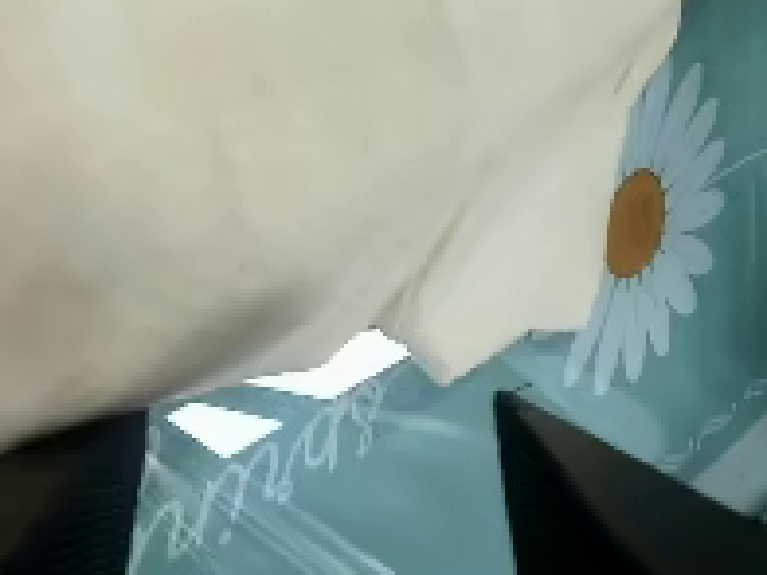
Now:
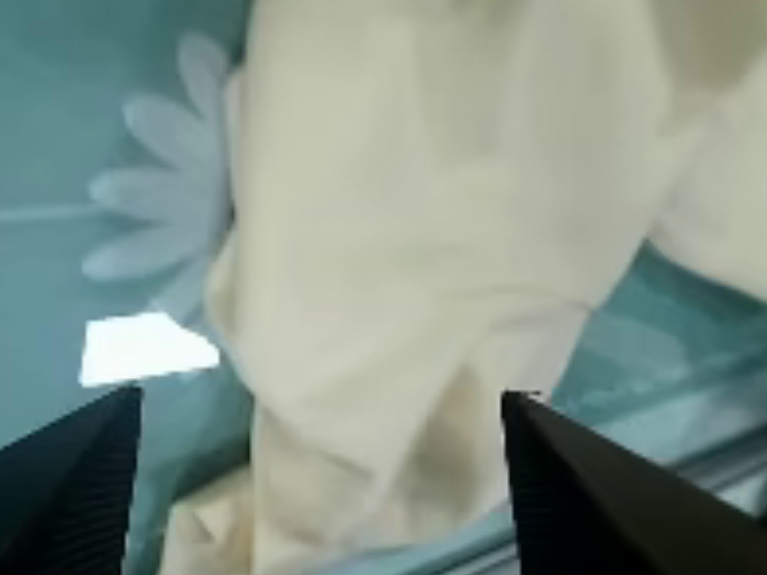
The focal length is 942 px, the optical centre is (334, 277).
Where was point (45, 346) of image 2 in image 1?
out of view
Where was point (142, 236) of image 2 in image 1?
out of view
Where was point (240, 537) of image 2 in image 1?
out of view
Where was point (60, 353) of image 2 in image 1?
out of view
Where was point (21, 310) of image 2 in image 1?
out of view
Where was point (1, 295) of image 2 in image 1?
out of view
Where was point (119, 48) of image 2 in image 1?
out of view
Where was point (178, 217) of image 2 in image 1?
out of view
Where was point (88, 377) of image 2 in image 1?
out of view
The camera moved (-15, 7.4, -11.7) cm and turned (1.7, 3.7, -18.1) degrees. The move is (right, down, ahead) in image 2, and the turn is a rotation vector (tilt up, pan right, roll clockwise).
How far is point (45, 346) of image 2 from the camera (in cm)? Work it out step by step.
Match in image 1: out of view, so can't triangulate
Estimated depth ≈ 23.1 cm
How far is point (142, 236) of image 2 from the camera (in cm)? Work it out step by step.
Match in image 1: out of view, so can't triangulate
Estimated depth ≈ 23.5 cm
